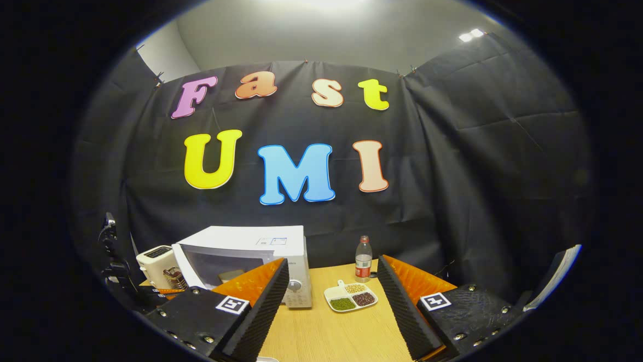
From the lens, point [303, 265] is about 0.391 meters away.
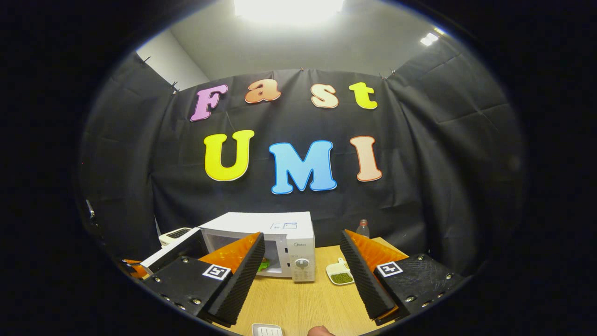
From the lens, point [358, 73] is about 0.886 meters away.
